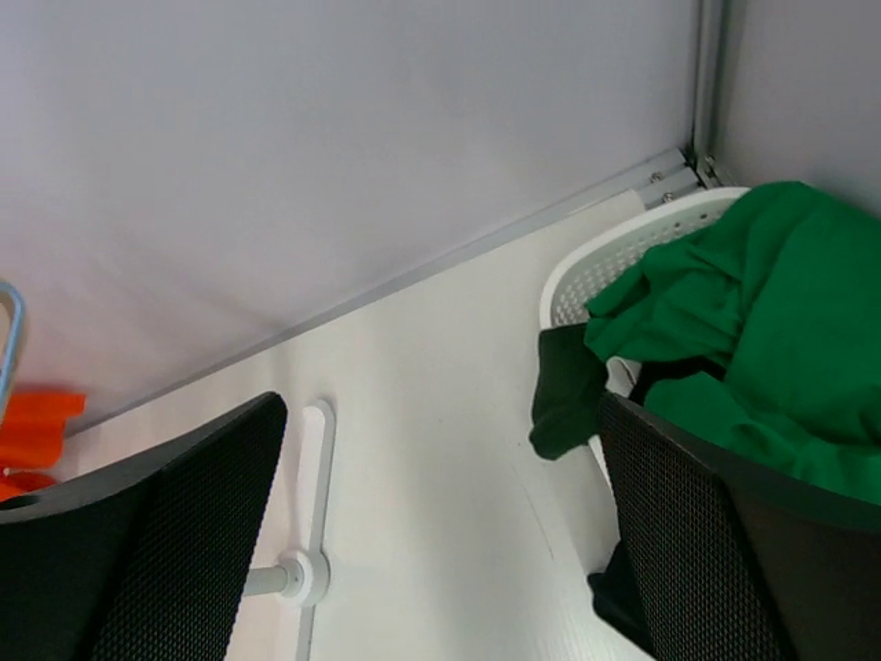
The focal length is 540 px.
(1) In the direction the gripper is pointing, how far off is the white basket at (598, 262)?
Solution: about 11.3 in
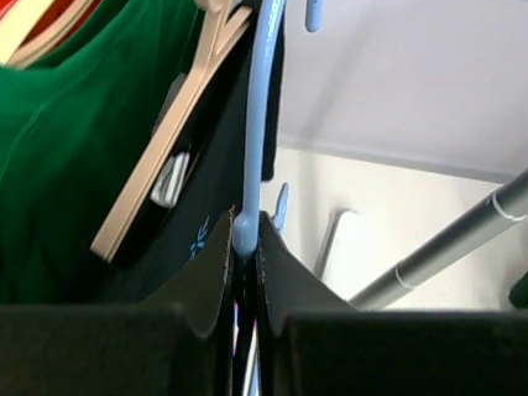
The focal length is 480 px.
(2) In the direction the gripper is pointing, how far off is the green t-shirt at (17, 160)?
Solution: about 2.1 in
